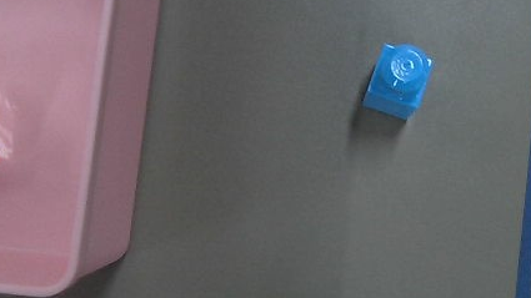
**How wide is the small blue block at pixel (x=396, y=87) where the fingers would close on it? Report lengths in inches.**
1.2

